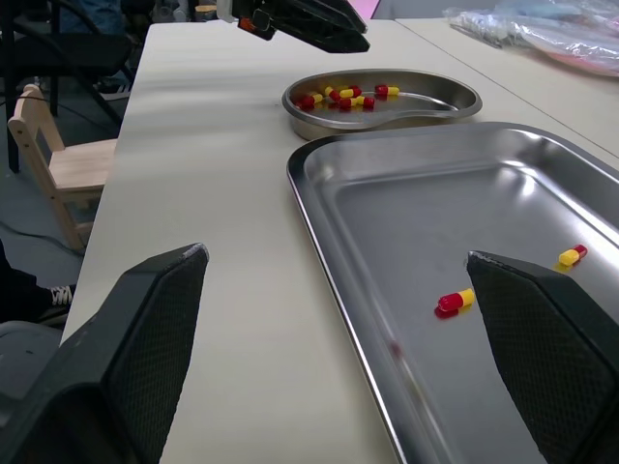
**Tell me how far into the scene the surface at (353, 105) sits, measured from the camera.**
36.9 centimetres

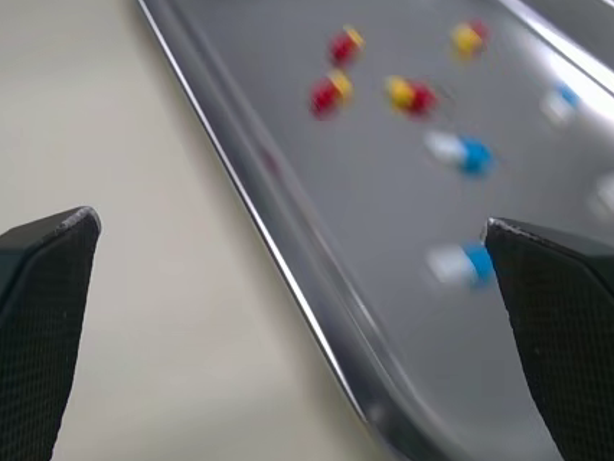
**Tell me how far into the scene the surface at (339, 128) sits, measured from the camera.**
22.6 centimetres

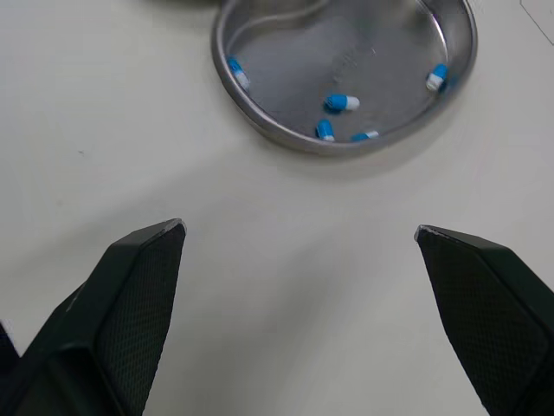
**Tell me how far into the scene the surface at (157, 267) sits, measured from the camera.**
7.8 centimetres

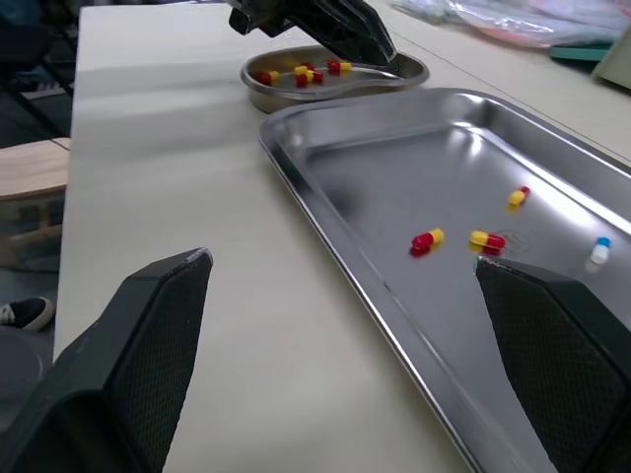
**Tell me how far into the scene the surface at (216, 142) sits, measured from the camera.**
28.4 centimetres

